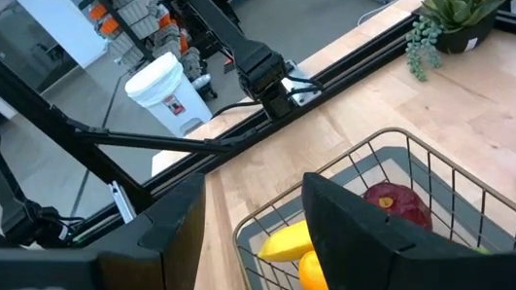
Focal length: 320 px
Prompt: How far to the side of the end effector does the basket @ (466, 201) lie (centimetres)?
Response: 27.2 centimetres right.

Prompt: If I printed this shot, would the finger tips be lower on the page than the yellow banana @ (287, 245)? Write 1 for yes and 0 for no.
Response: 0.

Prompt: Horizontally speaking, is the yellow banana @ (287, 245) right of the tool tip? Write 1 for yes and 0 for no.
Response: 1

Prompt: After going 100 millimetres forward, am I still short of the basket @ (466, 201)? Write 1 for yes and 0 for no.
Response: 1

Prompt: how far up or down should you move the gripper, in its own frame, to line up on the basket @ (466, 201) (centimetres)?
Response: 14.8 centimetres down.

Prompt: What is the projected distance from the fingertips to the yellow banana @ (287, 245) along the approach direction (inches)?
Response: About 7.0 inches.

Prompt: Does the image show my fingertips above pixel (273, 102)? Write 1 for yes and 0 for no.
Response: 0.

